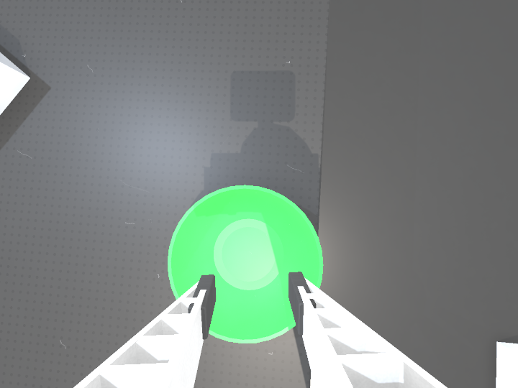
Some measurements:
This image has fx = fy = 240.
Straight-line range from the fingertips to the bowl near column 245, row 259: 11.2 centimeters.
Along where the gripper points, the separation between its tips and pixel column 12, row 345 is 11.4 centimeters.
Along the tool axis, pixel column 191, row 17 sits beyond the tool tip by 17.2 centimeters.
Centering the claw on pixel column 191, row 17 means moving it 6.2 centimeters left and 21.3 centimeters up.
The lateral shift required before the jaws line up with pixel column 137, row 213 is 11.8 centimeters left.
